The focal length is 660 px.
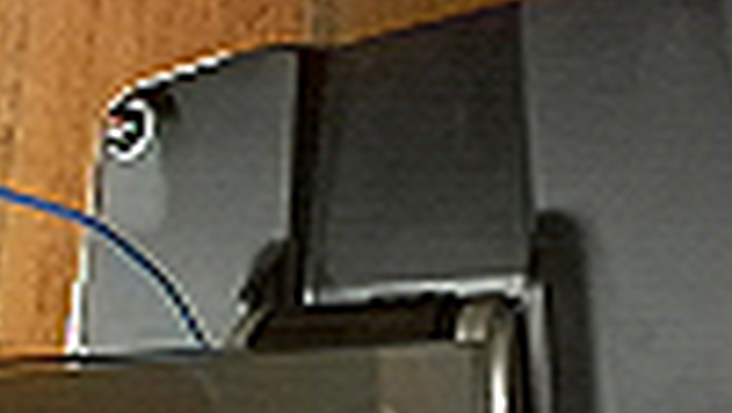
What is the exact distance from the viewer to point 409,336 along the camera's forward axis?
1.129 feet

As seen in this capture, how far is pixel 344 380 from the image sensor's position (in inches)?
9.61

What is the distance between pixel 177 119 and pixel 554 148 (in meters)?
0.338

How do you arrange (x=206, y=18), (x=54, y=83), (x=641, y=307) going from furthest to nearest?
(x=54, y=83)
(x=206, y=18)
(x=641, y=307)

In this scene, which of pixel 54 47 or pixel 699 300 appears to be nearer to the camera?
pixel 699 300

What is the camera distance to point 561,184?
1.364 ft

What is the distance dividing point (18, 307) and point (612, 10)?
0.971 m

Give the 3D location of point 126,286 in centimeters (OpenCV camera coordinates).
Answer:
(-20.9, 7.0, 57.3)

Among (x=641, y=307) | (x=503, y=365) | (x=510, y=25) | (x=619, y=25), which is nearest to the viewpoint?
(x=503, y=365)

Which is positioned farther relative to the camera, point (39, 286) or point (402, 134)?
point (39, 286)

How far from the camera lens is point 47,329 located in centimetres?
99.6

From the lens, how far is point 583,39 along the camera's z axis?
0.436m

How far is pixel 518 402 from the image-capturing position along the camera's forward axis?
0.337m

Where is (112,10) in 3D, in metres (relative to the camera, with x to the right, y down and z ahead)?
(-0.390, -0.301, 1.034)

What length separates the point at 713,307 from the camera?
1.190ft

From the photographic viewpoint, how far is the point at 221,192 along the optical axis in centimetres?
54.9

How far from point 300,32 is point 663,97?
0.564 metres

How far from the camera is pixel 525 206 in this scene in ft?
1.448

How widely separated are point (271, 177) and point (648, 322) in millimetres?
298

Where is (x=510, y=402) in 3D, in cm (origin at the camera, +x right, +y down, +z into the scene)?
(7.5, 10.1, 33.0)

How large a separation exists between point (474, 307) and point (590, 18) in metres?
0.218

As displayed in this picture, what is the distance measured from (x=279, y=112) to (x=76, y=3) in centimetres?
70.3

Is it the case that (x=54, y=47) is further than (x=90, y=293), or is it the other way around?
(x=54, y=47)
